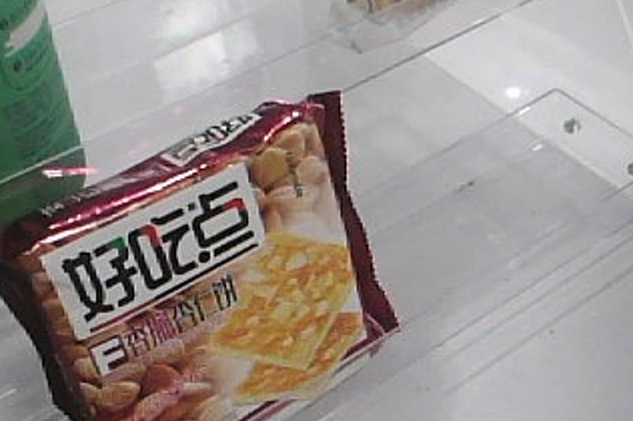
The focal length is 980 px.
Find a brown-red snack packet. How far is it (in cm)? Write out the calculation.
Location: (193, 293)
Edges: (47, 370), (358, 217)
Apparent size = √((358 - 47)² + (370 - 217)²) = 347 px
Physical size ≈ 13.6 cm
Depth = focal length × physical size / apparent size = 980 × 13.6 / 347 = 38.4 cm
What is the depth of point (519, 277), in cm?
48.5
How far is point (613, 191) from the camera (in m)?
0.52
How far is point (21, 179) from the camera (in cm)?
34.5
